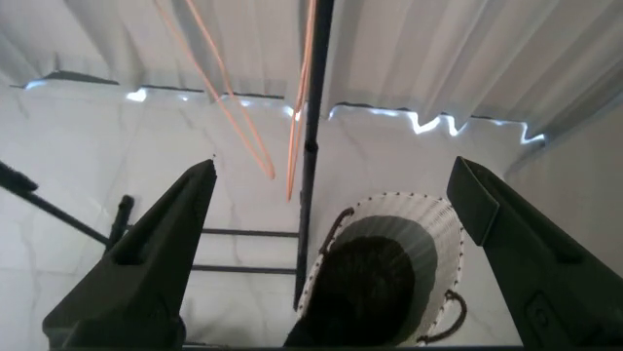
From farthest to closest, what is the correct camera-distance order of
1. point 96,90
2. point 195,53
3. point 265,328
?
1. point 96,90
2. point 195,53
3. point 265,328

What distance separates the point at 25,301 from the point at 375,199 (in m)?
1.24

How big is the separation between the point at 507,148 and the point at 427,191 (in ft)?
1.66

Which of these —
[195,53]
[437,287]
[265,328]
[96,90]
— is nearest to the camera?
[437,287]

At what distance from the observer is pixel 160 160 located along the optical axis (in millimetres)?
1366

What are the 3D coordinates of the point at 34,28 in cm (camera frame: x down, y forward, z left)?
(-60.9, 128.4, 113.7)

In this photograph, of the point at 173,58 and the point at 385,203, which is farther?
the point at 173,58

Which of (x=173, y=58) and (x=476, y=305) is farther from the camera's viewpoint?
(x=173, y=58)

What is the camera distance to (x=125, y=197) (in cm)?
124.5

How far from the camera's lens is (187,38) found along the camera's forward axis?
4.133 feet

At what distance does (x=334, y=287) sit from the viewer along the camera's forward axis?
3.706 feet

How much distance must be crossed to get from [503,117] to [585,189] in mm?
571

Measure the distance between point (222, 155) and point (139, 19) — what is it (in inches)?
24.23

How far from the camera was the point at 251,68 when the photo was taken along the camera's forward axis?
1404 mm

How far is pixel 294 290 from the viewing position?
1147 mm

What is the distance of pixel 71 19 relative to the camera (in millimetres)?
1209

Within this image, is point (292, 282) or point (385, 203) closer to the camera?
point (385, 203)

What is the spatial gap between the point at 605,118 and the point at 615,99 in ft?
0.21

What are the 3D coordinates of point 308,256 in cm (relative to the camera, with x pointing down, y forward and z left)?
(31.0, 120.4, 0.3)

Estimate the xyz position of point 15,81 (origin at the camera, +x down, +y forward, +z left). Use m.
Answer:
(-0.443, 1.456, 1.381)

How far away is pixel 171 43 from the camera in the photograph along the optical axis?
130.6 centimetres

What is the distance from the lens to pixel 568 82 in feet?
4.29

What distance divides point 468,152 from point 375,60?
633 millimetres
